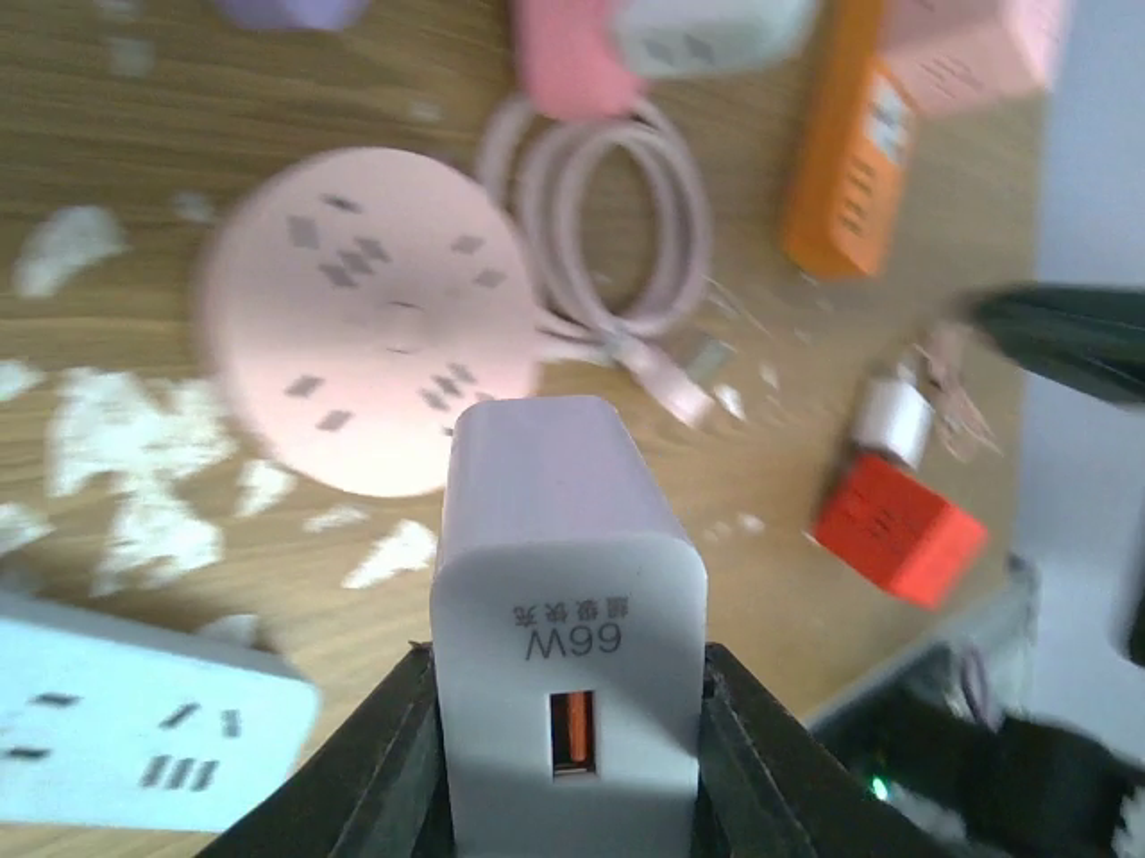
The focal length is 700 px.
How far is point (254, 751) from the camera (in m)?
0.192
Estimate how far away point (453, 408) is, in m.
0.219
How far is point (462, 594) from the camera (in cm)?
6.9
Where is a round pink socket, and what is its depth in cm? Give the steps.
Position in the image: (367, 304)
Edge pixels: (256, 435), (484, 193)
Size in the image = √((484 − 256)² + (435 − 193)²) = 332 px
True size ≈ 9.8 cm
Depth = focal length × true size ÷ size in the image = 700 × 9.8 ÷ 332 = 20.7 cm
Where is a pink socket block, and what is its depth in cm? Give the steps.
Position in the image: (959, 54)
Edge pixels: (884, 58), (1056, 58)
Size in the image = 1056 − 884 = 172 px
True size ≈ 8.0 cm
Depth = focal length × true size ÷ size in the image = 700 × 8.0 ÷ 172 = 32.6 cm
